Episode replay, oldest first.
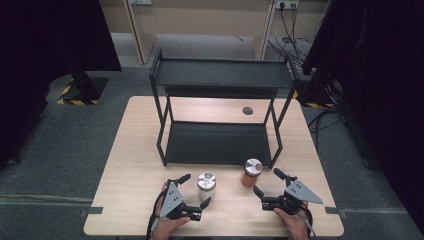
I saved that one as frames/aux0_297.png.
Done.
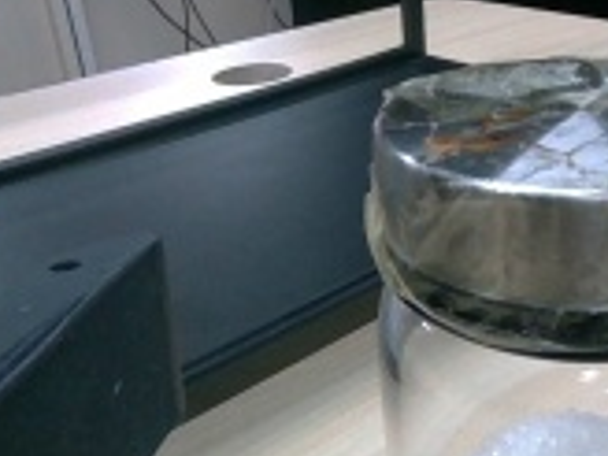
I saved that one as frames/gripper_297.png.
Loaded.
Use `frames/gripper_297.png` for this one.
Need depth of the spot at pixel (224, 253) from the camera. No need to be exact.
Roughly 0.30 metres.
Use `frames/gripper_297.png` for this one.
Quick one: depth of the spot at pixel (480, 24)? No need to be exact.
The depth is 0.58 metres.
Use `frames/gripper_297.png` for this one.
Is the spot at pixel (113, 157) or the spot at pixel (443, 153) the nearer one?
The spot at pixel (443, 153) is nearer.
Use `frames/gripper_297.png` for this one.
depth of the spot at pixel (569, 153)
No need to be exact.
0.10 metres.
